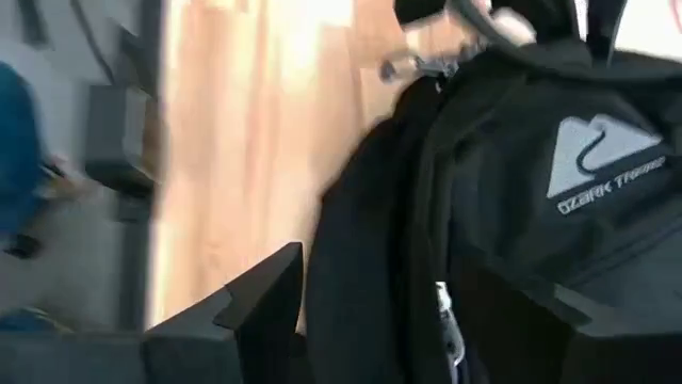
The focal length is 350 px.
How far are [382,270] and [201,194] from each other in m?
0.12

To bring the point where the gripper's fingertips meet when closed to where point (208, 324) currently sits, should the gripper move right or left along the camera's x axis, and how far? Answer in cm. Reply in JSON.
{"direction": "left", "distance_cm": 3.3}

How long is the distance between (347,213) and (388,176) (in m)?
0.04

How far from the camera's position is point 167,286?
0.21 meters

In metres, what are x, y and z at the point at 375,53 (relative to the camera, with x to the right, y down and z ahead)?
(0.027, -0.114, 0.280)

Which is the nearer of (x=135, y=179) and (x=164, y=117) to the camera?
(x=135, y=179)

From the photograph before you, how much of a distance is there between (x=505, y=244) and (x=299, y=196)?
13.3 cm

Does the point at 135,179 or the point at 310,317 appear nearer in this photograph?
the point at 135,179

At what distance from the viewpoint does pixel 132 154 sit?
6.79 inches

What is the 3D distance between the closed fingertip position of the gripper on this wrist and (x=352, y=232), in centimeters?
11.8

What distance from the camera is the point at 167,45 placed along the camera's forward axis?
0.24 metres

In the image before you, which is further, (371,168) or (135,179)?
(371,168)

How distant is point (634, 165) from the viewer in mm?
194

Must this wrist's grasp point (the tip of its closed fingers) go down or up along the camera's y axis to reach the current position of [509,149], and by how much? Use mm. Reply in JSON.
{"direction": "up", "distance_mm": 45}

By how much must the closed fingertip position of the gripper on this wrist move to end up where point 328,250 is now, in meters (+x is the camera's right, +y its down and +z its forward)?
(-0.019, 0.018, 0.119)

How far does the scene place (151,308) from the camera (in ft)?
0.66

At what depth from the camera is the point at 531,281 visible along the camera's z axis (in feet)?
0.25

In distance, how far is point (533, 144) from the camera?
0.21 metres

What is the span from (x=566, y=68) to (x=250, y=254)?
0.21m

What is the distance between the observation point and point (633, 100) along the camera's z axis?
198 mm

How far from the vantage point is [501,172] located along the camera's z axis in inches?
8.25

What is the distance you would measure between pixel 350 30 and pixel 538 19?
13.8 centimetres

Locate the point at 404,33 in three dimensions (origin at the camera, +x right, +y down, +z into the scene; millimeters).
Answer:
(52, -136, 292)

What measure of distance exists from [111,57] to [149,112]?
0.08 metres

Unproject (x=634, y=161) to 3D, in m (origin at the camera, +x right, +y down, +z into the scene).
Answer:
(0.166, -0.019, 0.194)
